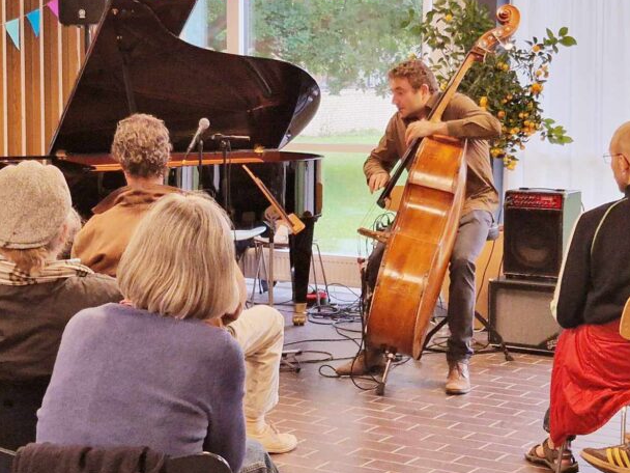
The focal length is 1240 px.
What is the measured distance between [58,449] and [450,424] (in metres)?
3.64

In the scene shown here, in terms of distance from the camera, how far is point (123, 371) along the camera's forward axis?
8.36ft

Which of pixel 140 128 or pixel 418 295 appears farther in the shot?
pixel 418 295

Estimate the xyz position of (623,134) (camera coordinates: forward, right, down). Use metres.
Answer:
(4.47, 1.09, -0.36)

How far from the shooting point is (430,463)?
5.23 metres

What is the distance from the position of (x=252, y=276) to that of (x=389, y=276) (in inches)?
154

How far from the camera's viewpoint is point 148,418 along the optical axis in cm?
252

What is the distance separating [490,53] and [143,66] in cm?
204

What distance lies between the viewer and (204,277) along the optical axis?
264 centimetres

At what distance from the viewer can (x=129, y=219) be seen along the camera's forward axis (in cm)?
448

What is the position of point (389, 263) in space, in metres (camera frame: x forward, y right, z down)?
(5.94, 0.35, 0.13)

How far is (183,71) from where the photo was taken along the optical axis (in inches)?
288

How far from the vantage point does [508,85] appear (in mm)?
7546

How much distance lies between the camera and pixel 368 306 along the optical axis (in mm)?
6816

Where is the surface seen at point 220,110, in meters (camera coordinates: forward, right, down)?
(7.69, -0.59, -0.79)

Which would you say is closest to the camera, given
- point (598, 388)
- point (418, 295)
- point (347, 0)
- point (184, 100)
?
point (598, 388)

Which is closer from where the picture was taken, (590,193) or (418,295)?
(418,295)

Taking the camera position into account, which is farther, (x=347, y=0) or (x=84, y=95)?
(x=347, y=0)

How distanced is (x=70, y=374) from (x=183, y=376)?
9.7 inches

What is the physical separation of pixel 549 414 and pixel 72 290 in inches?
94.4

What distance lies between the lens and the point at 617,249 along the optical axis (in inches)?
175

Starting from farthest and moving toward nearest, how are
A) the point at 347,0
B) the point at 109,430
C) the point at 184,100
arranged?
the point at 347,0 > the point at 184,100 > the point at 109,430

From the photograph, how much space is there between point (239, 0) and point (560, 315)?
605cm
